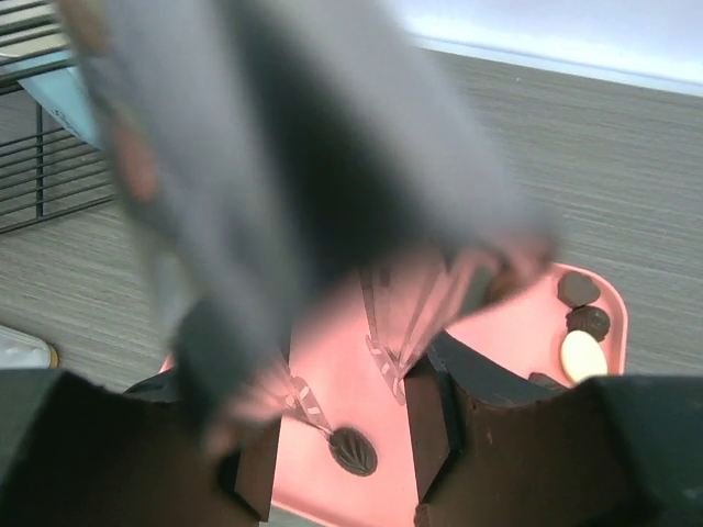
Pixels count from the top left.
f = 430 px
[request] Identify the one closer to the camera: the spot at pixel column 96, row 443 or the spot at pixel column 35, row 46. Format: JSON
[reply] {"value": "spot at pixel column 96, row 443"}
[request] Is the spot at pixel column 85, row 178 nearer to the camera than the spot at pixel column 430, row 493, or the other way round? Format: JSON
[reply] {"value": "spot at pixel column 430, row 493"}
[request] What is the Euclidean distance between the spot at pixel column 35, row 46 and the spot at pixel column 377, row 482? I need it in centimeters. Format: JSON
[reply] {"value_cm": 36.1}
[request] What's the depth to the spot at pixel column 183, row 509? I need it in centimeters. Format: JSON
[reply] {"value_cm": 6.4}
